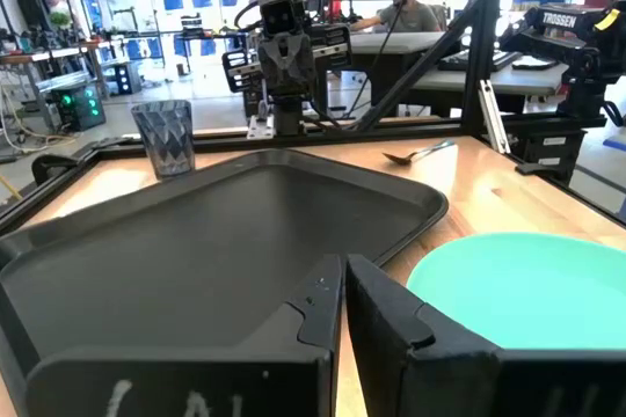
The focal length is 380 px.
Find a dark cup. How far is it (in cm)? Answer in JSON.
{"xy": [162, 117], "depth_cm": 55.5}
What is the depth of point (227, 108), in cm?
457.6
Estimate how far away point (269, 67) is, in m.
0.515
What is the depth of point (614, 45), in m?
0.688
